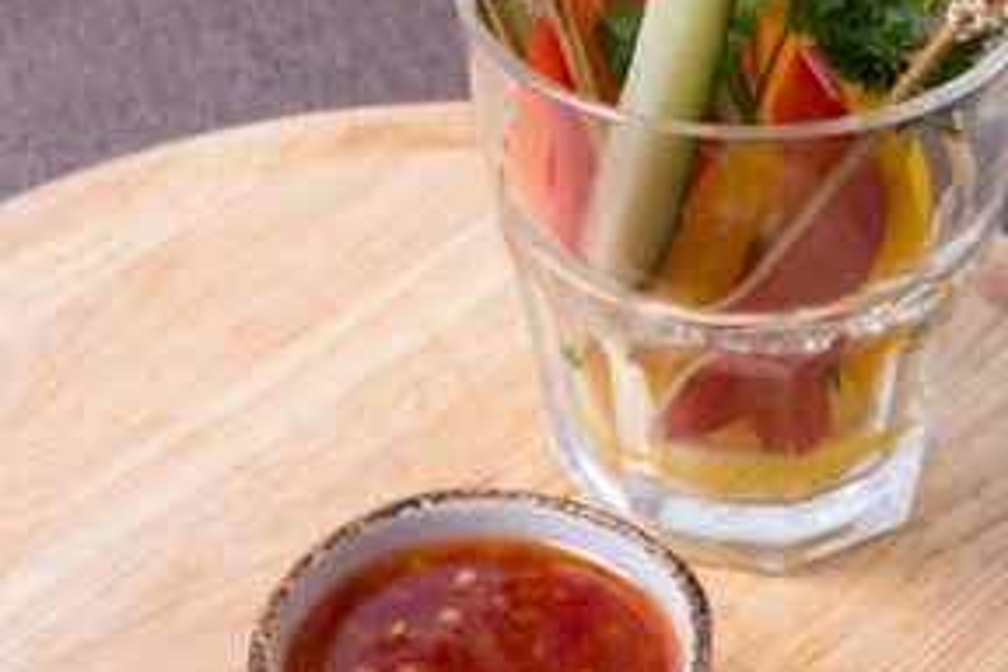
Judging by eye, the wooden skewer at (838, 173) is 0.66 m from the camera.
